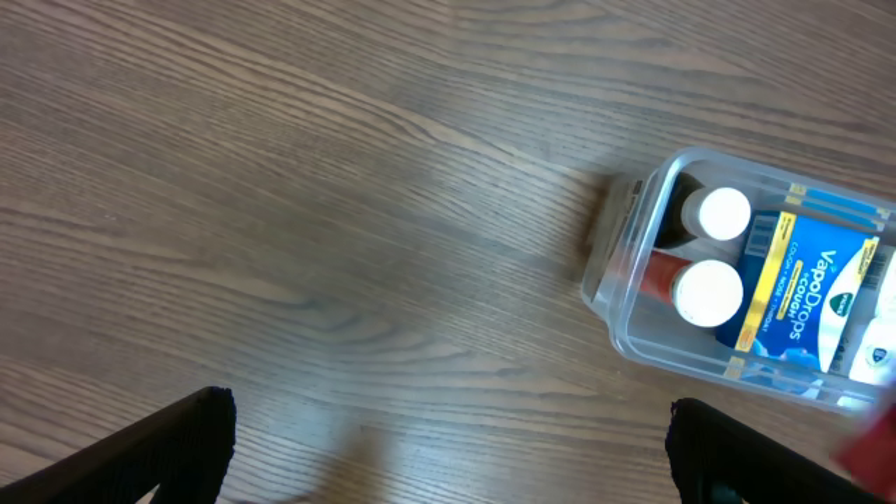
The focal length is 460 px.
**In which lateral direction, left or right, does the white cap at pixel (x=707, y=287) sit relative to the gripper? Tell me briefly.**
Confirmed: right.

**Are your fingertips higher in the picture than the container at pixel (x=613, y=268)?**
No.

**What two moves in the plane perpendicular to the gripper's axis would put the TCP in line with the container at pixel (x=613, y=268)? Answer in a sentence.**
The sideways and vertical offset from the gripper's axis to the container at pixel (x=613, y=268) is 102mm to the right and 61mm down.

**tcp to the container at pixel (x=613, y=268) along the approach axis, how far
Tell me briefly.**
180mm.

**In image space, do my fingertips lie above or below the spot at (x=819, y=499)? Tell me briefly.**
The fingertips appear above the spot at (x=819, y=499) in the image.

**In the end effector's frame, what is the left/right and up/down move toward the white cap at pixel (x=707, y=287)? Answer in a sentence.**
It's 130mm to the right and 43mm down in the gripper's frame.

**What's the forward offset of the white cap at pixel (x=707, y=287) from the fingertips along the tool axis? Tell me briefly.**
126mm or so.

